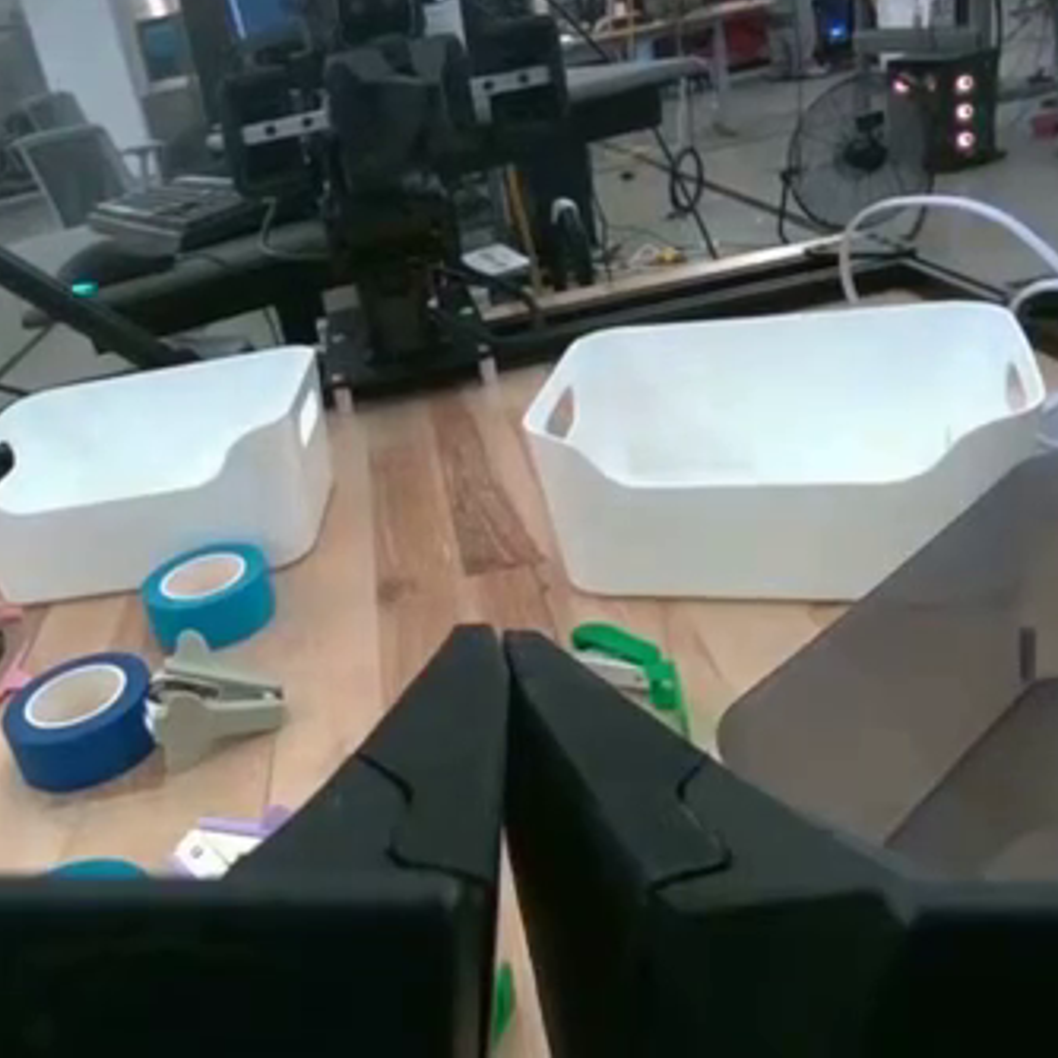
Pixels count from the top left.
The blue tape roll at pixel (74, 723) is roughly 5 centimeters across.
